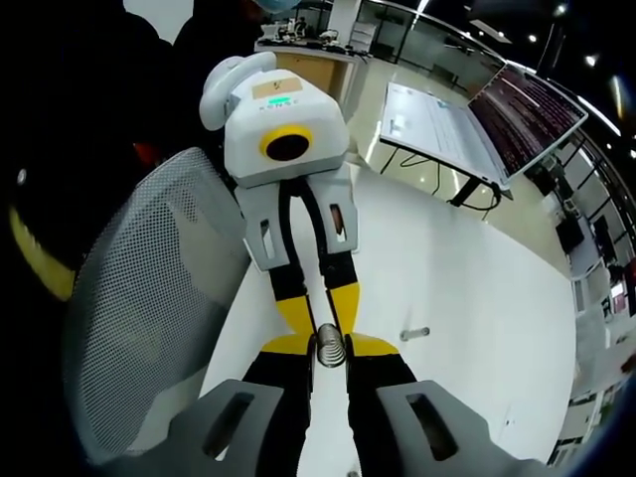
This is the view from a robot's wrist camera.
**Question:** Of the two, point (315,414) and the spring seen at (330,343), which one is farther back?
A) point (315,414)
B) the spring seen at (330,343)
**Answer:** A)

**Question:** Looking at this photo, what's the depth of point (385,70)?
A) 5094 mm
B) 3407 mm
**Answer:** B)

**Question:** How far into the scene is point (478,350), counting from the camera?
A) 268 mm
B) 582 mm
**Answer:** A)

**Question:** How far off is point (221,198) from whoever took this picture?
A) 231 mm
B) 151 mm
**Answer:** A)

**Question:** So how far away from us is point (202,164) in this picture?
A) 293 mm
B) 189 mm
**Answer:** B)

